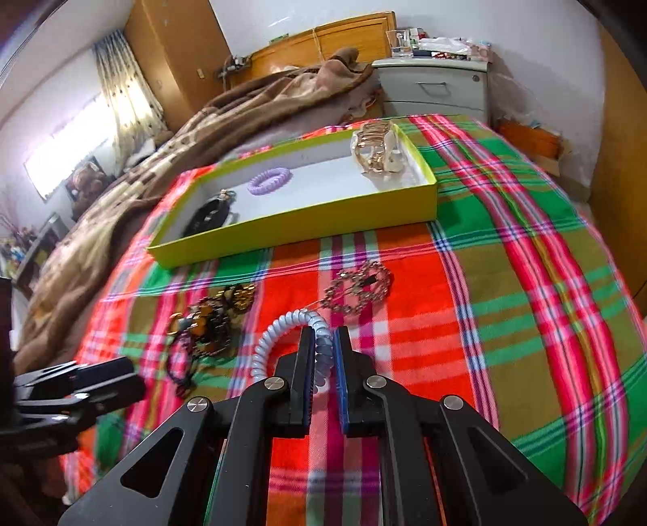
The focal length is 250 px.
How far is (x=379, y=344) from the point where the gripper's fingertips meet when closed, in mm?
31

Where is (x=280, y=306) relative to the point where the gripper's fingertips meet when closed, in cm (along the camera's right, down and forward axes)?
(-2.9, -1.3, 3.5)

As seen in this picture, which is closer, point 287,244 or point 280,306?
point 280,306

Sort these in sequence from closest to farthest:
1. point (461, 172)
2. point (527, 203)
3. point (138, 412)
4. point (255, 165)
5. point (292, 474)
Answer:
1. point (292, 474)
2. point (138, 412)
3. point (527, 203)
4. point (461, 172)
5. point (255, 165)

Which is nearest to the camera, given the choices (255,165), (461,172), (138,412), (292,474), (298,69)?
(292,474)

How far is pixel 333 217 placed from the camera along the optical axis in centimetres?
17.9

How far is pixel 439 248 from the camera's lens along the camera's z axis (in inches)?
6.23

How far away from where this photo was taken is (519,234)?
0.14 m

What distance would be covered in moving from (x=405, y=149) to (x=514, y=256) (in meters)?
0.15

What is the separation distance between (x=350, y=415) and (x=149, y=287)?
0.828 ft

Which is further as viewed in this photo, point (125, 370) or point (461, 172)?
point (461, 172)

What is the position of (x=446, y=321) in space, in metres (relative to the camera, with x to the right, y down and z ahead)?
(0.070, 0.028, 0.127)

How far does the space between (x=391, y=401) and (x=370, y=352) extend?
0.210 feet

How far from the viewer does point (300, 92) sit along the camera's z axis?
2.815 feet

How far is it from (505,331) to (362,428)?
10.4 centimetres

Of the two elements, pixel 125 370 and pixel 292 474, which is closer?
pixel 292 474

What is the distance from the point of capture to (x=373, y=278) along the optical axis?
15.8 centimetres

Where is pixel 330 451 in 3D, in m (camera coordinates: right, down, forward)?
(0.004, 0.087, 0.098)

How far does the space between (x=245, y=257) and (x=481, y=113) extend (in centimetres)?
83.8

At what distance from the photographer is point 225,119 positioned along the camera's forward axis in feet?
2.89

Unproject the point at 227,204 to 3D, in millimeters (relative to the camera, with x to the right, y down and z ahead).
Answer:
(-100, -72, 244)

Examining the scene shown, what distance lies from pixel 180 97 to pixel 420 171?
2117 millimetres

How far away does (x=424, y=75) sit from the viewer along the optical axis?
22.40 inches

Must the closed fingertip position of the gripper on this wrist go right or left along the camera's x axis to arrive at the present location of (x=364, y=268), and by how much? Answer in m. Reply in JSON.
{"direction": "right", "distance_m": 0.028}

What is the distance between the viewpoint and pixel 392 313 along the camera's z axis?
5.53 inches

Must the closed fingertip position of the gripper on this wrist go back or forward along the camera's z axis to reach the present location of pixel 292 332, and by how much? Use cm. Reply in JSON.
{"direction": "forward", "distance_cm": 2.0}

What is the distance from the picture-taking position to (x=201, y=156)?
51.6 centimetres
